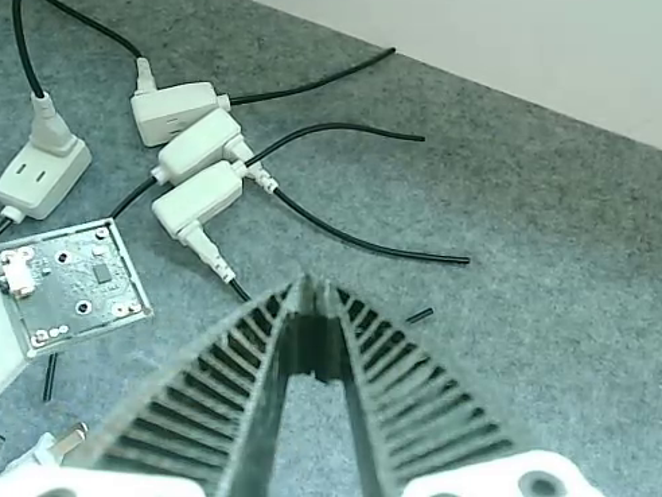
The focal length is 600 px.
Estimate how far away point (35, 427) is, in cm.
29.8
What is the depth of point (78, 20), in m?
0.41
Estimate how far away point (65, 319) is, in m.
0.19
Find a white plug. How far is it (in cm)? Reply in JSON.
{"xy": [51, 160], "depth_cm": 34.2}
